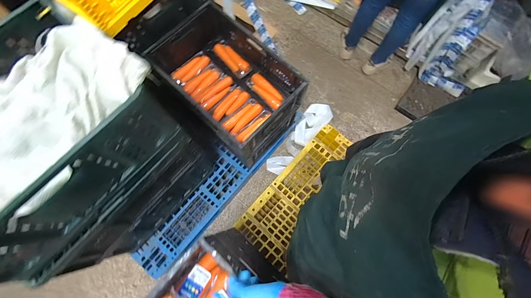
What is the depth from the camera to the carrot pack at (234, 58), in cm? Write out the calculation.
Edges: (216, 43), (246, 74)
Physical size across the line of sight ≈ 22.6 cm
Size in pixels = √((246 - 216)² + (74 - 43)²) = 43 px
Focal length ≈ 240 px
Distance from the camera = focal length · physical size / size in pixels = 240 · 22.6 / 43 = 126.1 cm
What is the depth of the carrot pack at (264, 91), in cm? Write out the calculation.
Edges: (251, 76), (280, 105)
Physical size across the line of sight ≈ 20.4 cm
Size in pixels = √((280 - 251)² + (105 - 76)²) = 41 px
Distance from the camera = focal length · physical size / size in pixels = 240 · 20.4 / 41 = 119.4 cm
